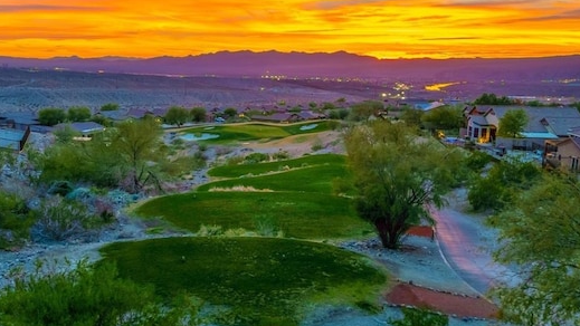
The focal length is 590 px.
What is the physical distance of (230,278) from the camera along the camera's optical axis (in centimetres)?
1775

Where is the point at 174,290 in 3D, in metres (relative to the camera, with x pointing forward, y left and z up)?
(17.07, 3.32, -3.69)

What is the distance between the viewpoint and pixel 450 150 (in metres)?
29.3

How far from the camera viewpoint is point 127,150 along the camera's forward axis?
133ft

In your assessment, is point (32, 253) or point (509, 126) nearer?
point (32, 253)

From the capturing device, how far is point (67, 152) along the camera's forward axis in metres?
41.0

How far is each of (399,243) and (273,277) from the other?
8.90 metres

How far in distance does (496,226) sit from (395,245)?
1141cm

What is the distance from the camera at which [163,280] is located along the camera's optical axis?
17.7m

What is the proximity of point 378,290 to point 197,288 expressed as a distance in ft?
17.9

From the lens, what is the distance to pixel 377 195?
23658mm

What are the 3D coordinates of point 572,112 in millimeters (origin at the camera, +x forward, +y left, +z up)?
(68040, -32219, 5799)

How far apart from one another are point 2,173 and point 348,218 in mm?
23226

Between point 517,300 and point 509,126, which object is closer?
point 517,300

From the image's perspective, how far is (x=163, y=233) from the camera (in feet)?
88.0

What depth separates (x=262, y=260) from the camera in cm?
1921

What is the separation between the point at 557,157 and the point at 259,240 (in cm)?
3151

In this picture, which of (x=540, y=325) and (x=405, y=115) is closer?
(x=540, y=325)

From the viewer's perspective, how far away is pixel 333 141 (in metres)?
66.8

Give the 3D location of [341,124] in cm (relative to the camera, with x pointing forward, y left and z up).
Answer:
(7721, -669, 502)

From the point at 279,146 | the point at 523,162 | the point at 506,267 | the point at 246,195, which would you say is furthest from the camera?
the point at 279,146

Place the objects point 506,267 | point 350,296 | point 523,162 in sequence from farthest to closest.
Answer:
point 523,162, point 506,267, point 350,296

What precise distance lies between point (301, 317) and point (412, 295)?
418 cm
